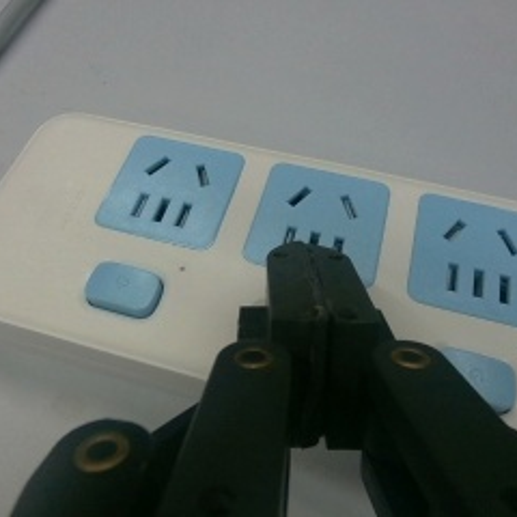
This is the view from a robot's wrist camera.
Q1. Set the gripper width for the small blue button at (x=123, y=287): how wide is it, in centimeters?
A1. It measures about 1.2 cm.

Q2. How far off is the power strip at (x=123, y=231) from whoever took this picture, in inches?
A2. It's 4.9 in away.

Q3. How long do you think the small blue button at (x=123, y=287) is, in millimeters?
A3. About 18 mm.

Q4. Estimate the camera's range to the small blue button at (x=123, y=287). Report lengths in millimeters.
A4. The depth is 115 mm.

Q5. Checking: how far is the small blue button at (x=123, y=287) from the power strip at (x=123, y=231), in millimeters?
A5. Best guess: 18 mm.

